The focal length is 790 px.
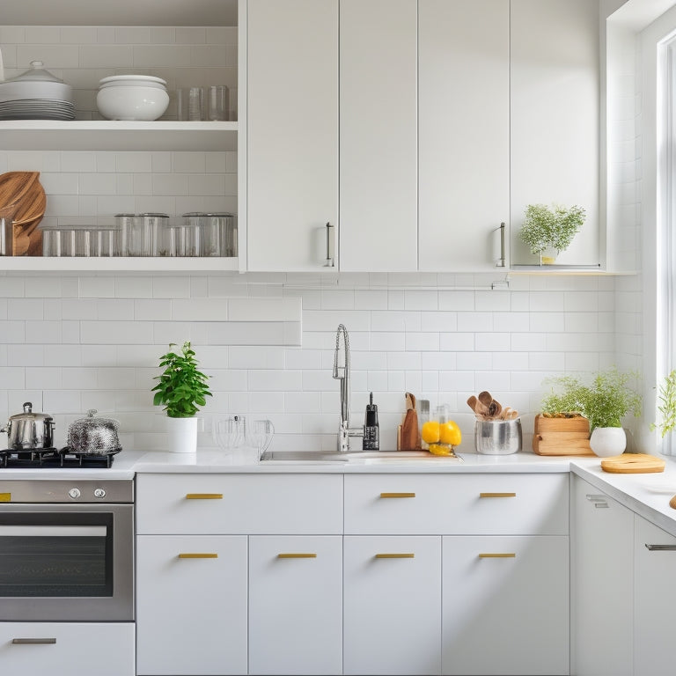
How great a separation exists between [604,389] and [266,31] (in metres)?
1.98

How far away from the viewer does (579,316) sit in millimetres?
3436

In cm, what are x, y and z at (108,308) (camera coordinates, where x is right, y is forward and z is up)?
(-98, 341, 13)

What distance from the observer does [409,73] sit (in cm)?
306

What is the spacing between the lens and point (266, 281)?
133 inches

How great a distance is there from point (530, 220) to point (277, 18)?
4.08 feet

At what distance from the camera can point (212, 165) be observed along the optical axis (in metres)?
3.41

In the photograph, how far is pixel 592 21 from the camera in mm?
3096

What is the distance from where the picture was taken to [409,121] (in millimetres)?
3057

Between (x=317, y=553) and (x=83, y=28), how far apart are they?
2.40 m

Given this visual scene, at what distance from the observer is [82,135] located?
3.15 meters

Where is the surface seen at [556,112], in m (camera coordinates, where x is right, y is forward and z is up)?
(0.85, 3.09, 0.88)

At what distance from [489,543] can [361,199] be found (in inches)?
54.4

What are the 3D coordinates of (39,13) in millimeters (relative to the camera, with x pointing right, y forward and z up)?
(-1233, 3275, 1338)

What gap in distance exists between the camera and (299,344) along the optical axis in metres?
3.41

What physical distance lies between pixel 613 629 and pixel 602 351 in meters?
1.29

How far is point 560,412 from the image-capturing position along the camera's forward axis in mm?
3309

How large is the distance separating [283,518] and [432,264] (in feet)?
3.66
